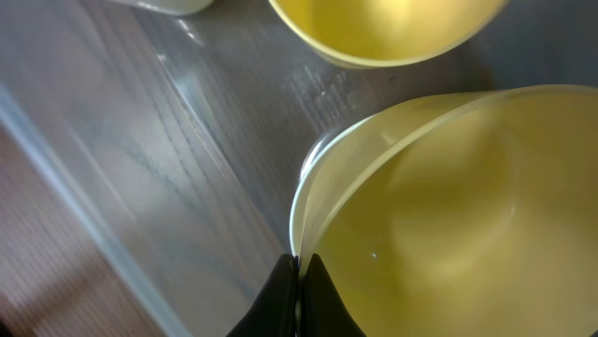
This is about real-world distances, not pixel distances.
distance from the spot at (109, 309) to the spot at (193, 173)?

13.2 centimeters

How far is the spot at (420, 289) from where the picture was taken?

16.0 centimeters or so.

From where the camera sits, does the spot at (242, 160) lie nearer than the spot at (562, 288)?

No.

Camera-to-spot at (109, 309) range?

The spot at (109, 309) sits about 22.8 centimeters away.

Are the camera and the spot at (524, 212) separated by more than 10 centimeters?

Yes.

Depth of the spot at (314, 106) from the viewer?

That's 18.0 centimeters.

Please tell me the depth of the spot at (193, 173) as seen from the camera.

Its depth is about 19.6 centimeters.

